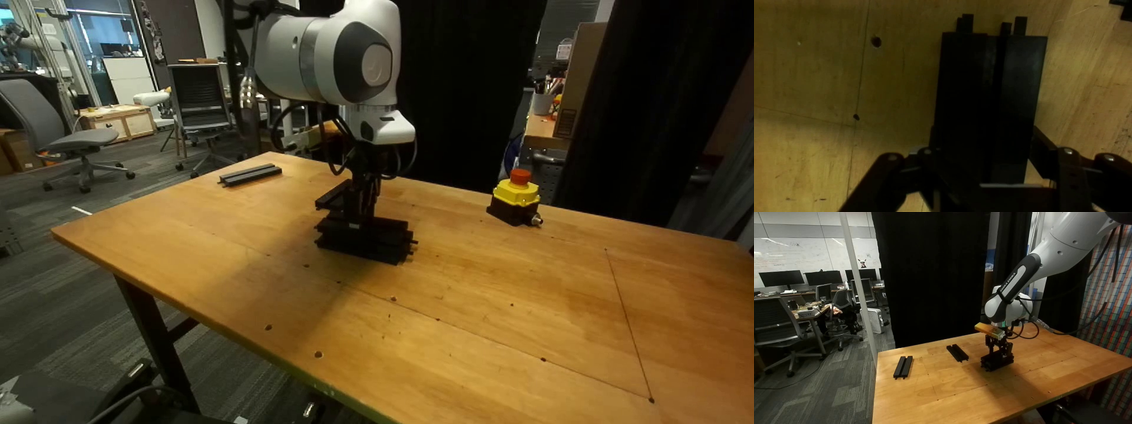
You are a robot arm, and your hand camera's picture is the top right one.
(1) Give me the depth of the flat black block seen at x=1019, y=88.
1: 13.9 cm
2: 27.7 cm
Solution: 1: 13.9 cm
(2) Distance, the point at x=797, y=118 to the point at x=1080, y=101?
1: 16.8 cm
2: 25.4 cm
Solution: 2: 25.4 cm
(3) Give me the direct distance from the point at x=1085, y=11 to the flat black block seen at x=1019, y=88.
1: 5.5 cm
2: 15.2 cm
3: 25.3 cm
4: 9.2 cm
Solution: 4: 9.2 cm
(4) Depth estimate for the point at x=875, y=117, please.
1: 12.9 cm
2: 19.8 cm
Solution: 2: 19.8 cm
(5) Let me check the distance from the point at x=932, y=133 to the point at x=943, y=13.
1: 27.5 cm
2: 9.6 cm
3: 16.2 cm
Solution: 2: 9.6 cm
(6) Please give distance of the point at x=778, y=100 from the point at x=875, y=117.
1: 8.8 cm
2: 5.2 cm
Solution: 1: 8.8 cm
